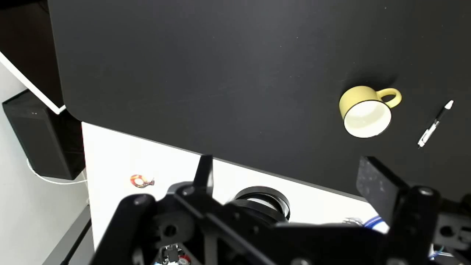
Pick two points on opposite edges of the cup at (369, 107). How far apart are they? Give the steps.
Physical size ~ 11.1 cm
Opposite edges: (367, 137), (371, 88)
Size in the image = sqrt((371 - 367)**2 + (137 - 88)**2) = 49 px
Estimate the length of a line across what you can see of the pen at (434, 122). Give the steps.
Physical size ~ 13.2 cm
Opposite edges: (418, 146), (451, 100)
Size in the image = sqrt((451 - 418)**2 + (146 - 100)**2) = 57 px
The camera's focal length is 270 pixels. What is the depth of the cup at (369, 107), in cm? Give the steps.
Distance = focal length * physical size / size in the image = 270 * 11.1 / 49 = 61.2 cm
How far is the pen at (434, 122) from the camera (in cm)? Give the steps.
Distance = focal length * physical size / size in the image = 270 * 13.2 / 57 = 62.5 cm
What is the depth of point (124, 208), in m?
0.103
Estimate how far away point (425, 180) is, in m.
0.760
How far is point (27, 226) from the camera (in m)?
1.545
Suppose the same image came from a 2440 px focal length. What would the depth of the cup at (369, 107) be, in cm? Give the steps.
Distance = focal length * physical size / size in the image = 2440 * 11.1 / 49 = 552.7 cm
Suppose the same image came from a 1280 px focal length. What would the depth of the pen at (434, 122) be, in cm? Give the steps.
Distance = focal length * physical size / size in the image = 1280 * 13.2 / 57 = 296.4 cm
